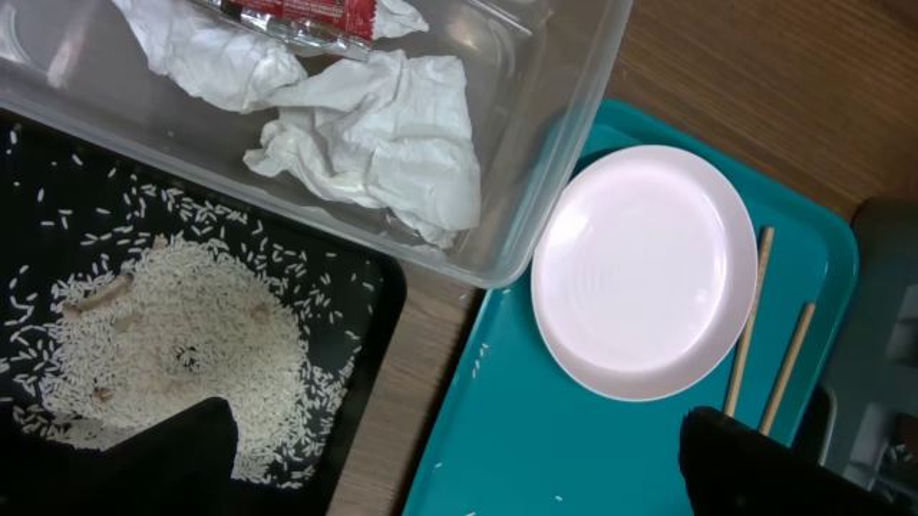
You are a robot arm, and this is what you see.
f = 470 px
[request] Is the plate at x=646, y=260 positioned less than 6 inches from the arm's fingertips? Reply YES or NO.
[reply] NO.
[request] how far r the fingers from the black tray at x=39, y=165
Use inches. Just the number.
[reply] 11.9
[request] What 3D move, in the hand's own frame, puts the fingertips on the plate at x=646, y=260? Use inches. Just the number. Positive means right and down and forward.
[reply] 5.6, 3.3, 9.8
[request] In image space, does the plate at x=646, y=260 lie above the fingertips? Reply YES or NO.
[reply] YES.
